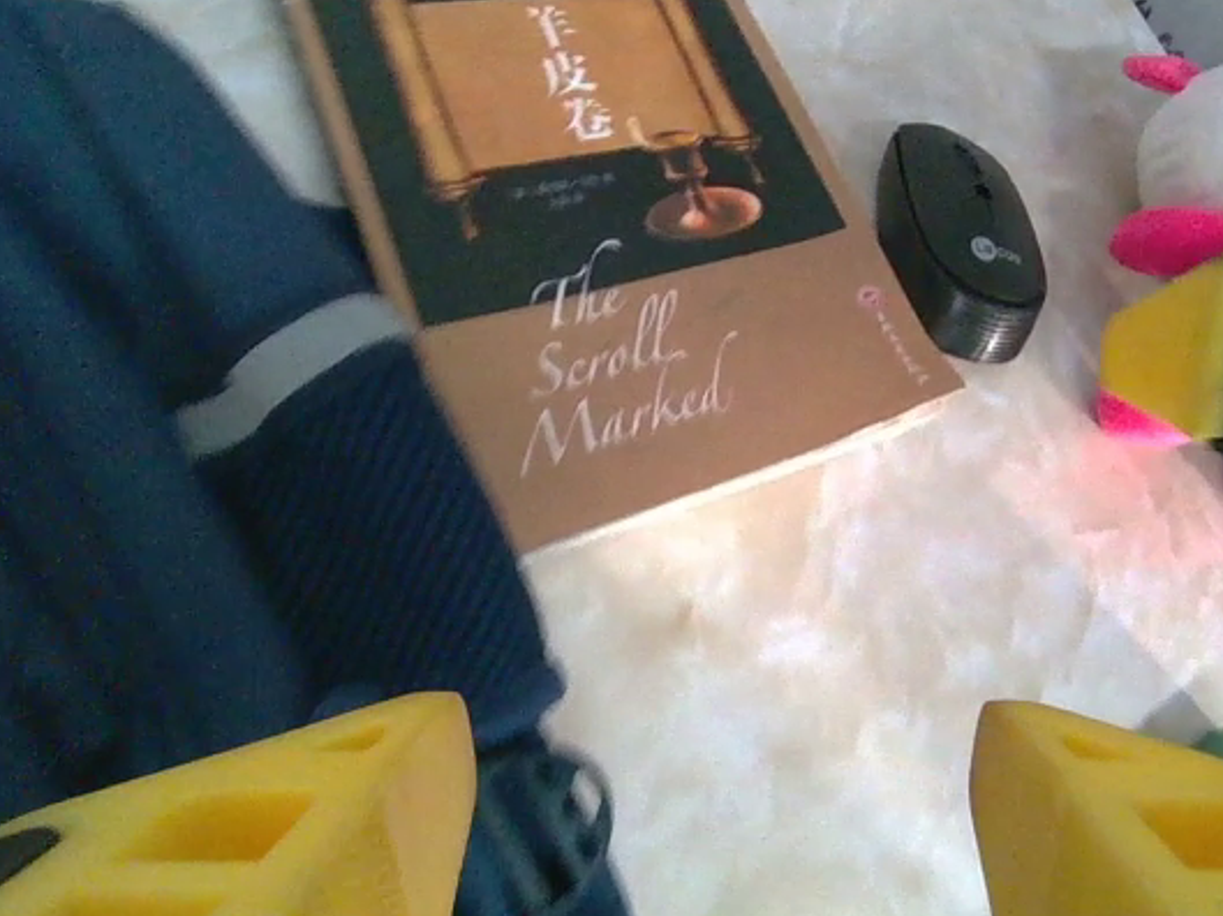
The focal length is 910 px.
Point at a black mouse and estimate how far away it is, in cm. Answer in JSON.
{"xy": [962, 239], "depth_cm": 30.5}
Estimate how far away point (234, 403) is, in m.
0.16
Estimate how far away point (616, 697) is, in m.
0.23
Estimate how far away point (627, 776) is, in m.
0.23
